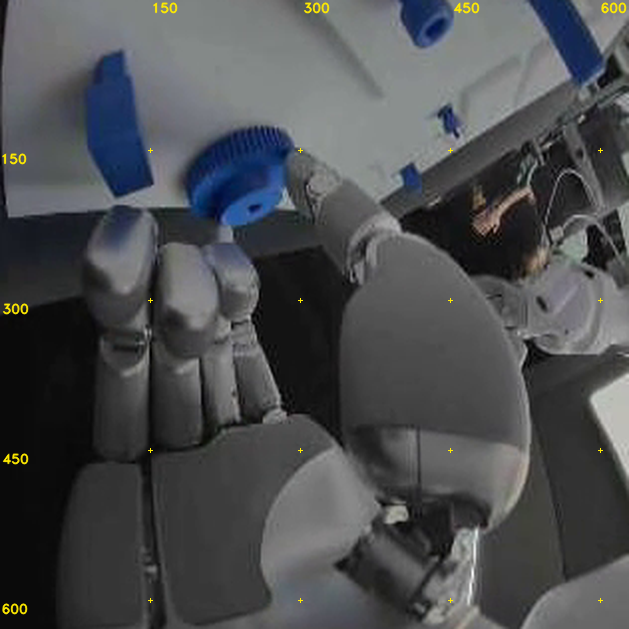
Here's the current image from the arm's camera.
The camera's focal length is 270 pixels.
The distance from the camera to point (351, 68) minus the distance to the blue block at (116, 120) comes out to 5.2 centimeters.
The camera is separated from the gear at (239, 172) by 10.8 centimeters.
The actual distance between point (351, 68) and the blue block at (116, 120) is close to 9.2 centimeters.
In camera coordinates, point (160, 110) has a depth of 6.8 centimeters.
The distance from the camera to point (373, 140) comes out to 17.2 centimeters.
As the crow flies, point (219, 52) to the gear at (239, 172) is 5.0 centimeters.
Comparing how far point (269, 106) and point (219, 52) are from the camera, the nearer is point (219, 52).
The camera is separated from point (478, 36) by 8.9 centimeters.
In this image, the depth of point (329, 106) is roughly 11.1 centimeters.
